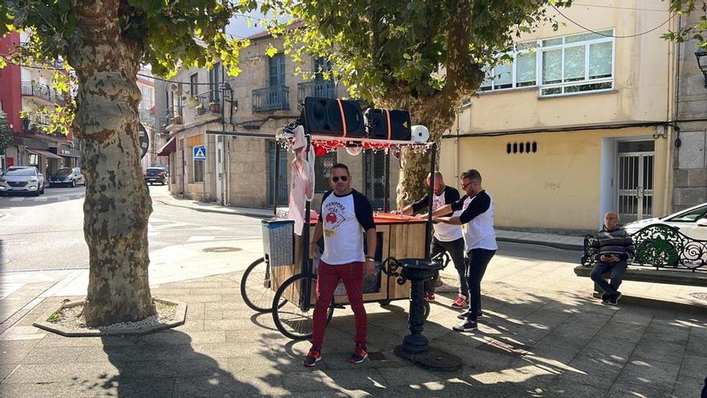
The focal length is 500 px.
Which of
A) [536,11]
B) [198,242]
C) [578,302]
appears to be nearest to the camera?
[578,302]

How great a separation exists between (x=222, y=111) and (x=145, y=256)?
2008 centimetres

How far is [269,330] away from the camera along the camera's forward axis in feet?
18.0

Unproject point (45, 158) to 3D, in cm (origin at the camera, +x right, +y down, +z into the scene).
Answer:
(-2876, -375, 4662)

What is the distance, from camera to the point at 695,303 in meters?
6.92

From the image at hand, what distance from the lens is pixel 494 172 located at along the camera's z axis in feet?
55.3

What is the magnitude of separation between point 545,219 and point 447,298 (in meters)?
9.95

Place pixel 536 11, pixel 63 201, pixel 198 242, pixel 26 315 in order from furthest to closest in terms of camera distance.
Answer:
pixel 63 201
pixel 198 242
pixel 536 11
pixel 26 315

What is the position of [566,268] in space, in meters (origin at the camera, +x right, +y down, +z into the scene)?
(4.16, 1.36, 9.74)

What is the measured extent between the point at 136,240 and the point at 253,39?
19562 mm

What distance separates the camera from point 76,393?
3.81m

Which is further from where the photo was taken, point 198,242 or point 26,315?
point 198,242

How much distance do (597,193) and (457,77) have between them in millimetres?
9169

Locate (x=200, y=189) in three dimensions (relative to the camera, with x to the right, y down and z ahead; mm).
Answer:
(-8599, -542, 28062)

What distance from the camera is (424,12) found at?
6.39 meters

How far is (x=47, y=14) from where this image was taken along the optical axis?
4.75 meters

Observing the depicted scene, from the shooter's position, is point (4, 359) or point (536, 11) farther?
point (536, 11)

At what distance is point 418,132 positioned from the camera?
6.05 m

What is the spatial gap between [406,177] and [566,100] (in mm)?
8930

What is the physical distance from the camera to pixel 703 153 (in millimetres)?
13203

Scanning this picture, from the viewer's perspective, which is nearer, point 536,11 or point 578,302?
point 578,302

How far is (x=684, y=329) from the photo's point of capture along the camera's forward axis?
578cm

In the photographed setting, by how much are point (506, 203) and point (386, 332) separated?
12176 millimetres
